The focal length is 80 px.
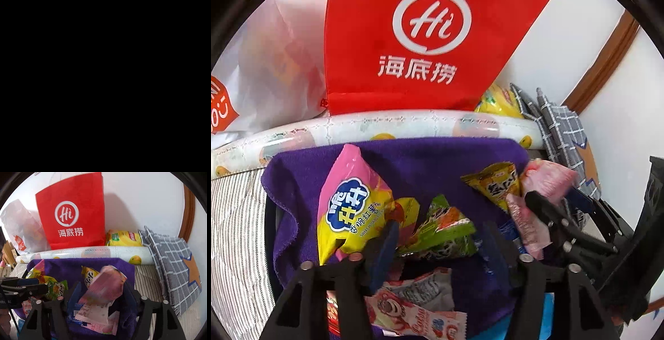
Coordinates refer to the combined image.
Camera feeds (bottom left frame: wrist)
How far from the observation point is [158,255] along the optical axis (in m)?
0.17

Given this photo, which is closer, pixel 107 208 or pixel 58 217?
pixel 58 217

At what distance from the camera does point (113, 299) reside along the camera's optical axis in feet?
0.38

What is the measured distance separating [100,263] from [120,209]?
0.24 metres

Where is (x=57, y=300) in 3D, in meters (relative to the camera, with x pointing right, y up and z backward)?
(-0.048, -0.042, -0.069)

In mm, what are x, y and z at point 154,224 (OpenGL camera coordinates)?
(260, 186, -297)

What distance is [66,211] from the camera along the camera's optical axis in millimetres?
182

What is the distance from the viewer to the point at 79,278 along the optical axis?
0.21 metres

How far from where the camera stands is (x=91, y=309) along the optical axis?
0.11m

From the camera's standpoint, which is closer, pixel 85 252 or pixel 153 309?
pixel 153 309

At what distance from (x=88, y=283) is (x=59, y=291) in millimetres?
70

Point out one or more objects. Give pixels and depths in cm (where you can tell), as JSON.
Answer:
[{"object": "blurred pink packet", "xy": [107, 285]}, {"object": "yellow tea pack", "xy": [124, 237], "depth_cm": 27.8}, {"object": "rolled fruit-print sheet", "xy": [90, 253], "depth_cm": 22.3}, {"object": "white plastic bag", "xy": [19, 226]}, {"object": "grey checked cushion", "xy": [174, 262]}, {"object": "peach packet", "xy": [103, 325], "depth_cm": 10.7}]

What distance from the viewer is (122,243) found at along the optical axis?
0.855ft

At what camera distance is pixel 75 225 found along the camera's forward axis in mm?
213

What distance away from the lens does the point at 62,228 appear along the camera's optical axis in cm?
22.2

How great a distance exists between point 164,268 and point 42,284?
0.26m

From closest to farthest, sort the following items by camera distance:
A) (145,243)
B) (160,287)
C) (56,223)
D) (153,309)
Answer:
(153,309) < (160,287) < (56,223) < (145,243)

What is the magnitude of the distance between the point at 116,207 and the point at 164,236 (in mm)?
244
